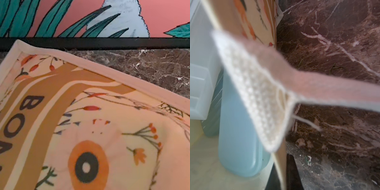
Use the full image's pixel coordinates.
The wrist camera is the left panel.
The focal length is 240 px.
> Looking at this photo, what's the depth of the spot at pixel (77, 9)?
about 44.4 cm
> Taking depth into account, what's the distance between the spot at pixel (77, 9) and the spot at pixel (138, 61)?
about 14.5 cm
> Under 40 cm from the camera, the spot at pixel (150, 61)?
no
